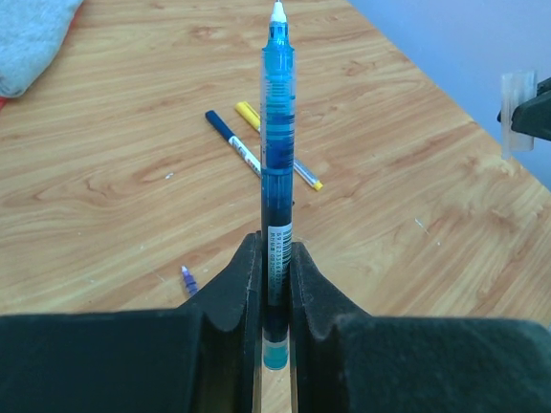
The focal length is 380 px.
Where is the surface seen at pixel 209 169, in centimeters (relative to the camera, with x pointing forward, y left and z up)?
(38.1, 6.6, 3.7)

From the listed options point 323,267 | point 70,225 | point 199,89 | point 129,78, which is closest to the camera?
point 70,225

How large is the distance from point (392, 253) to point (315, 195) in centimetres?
10.4

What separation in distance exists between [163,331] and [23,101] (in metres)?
0.407

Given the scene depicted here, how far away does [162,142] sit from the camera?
0.379 m

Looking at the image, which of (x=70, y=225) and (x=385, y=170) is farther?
(x=385, y=170)

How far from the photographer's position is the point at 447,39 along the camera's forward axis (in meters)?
0.660

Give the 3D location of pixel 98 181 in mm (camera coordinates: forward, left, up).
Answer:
(332, 158, 23)

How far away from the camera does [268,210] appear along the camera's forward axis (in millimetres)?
111

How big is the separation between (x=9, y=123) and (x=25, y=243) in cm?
12.5

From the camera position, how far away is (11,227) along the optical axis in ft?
0.938

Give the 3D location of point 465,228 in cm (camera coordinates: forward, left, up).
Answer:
(46.4, -23.8, -2.7)

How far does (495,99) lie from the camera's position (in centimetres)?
63.6

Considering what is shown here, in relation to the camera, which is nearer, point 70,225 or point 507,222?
point 70,225

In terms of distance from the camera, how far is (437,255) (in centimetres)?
42.1

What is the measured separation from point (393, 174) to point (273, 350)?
40.0 centimetres

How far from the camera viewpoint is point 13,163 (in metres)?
0.315

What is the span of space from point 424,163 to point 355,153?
0.362 ft

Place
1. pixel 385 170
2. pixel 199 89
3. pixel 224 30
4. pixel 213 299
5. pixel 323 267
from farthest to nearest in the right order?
1. pixel 224 30
2. pixel 385 170
3. pixel 199 89
4. pixel 323 267
5. pixel 213 299

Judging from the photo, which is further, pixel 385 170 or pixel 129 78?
pixel 385 170

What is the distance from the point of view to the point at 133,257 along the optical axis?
1.001 ft

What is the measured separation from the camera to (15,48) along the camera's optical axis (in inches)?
13.39

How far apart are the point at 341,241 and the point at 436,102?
0.372 meters
